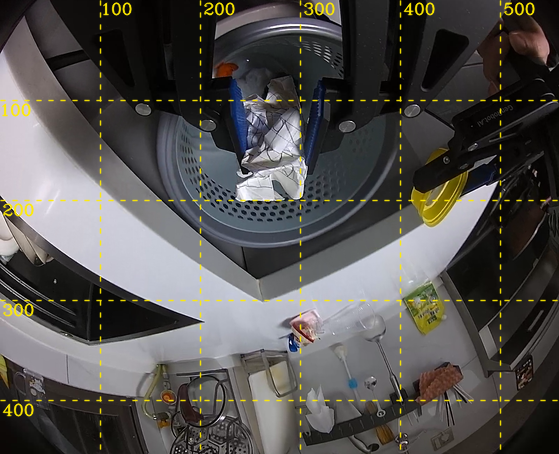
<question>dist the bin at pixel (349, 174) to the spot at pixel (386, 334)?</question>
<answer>~65.8 centimeters</answer>
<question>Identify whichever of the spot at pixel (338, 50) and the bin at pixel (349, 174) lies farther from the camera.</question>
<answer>The bin at pixel (349, 174)</answer>
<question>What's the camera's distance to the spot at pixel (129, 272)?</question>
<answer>~15.2 centimeters</answer>
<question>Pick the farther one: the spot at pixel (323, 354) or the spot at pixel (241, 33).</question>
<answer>The spot at pixel (323, 354)</answer>
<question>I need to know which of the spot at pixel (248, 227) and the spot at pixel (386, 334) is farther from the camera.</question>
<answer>The spot at pixel (386, 334)</answer>
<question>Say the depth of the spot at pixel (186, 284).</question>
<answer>~18.7 centimeters</answer>
